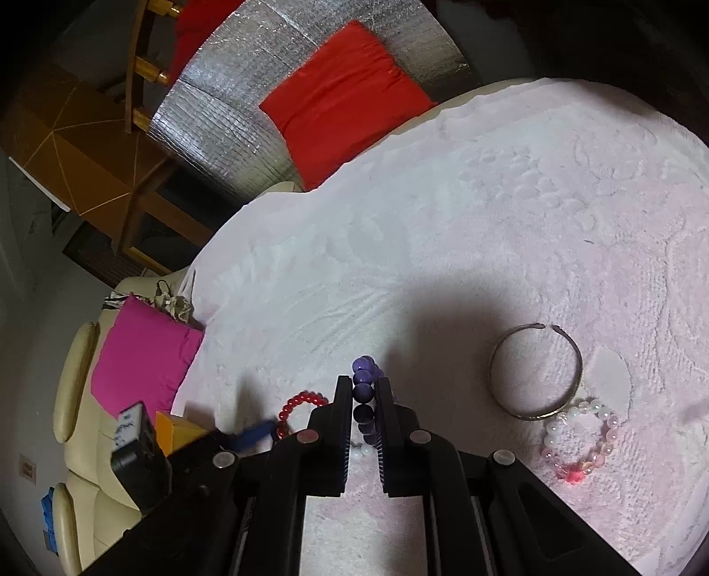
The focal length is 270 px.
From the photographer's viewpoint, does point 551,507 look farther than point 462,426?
No

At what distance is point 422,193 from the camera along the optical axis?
28.0 cm

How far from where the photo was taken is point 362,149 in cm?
56.5

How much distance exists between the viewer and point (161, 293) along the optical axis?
798 mm

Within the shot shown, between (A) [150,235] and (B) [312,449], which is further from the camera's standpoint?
(A) [150,235]

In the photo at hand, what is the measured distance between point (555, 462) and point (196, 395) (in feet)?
1.912

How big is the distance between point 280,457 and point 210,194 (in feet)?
3.831

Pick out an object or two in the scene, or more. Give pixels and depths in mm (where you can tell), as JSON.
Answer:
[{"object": "pink-white bracelet", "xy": [552, 430]}, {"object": "yellow box", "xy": [177, 432], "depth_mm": 295}, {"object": "purple bead bracelet", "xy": [363, 377]}, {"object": "metal bangle", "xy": [532, 416]}, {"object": "magenta cushion", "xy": [142, 349], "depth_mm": 581}]

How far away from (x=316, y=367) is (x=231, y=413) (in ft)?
0.615

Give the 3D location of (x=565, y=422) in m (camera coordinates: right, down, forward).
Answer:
(0.115, 0.061, 0.111)

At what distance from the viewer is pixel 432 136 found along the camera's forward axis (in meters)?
0.333

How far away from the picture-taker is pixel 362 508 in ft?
0.525

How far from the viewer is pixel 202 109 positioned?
0.629m

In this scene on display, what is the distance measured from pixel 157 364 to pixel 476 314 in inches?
29.51

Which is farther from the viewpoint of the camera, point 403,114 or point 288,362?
point 403,114

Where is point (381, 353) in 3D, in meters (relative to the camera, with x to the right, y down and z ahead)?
(0.018, 0.033, 0.214)

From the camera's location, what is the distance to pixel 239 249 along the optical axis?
0.580 metres

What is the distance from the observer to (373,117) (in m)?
0.525
